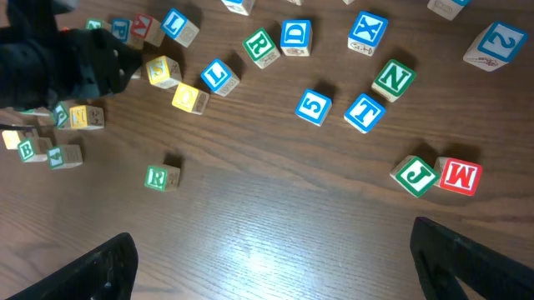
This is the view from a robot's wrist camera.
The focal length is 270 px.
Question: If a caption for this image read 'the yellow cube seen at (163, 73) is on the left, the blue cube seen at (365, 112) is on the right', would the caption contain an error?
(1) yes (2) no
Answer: 2

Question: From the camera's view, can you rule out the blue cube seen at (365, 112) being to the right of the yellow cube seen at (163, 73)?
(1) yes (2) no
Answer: 2

